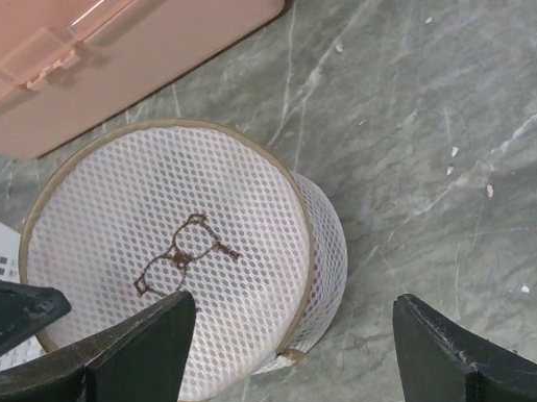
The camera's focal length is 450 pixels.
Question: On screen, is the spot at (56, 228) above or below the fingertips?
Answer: Above.

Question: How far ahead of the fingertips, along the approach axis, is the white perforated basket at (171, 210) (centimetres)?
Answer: 10.2cm.

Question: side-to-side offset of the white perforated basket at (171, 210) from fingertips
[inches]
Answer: 2.9in left.

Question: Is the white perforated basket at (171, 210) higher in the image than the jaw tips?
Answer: Yes.

